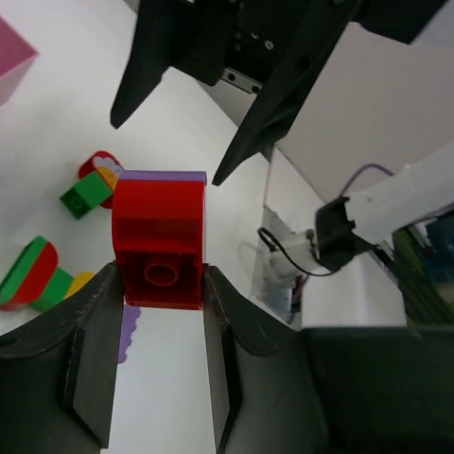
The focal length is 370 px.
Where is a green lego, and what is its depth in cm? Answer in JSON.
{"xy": [91, 191], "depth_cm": 39.0}
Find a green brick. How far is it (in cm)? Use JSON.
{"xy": [12, 281], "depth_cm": 30.0}
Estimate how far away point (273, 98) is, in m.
0.211
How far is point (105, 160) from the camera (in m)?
0.421
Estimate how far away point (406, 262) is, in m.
3.992
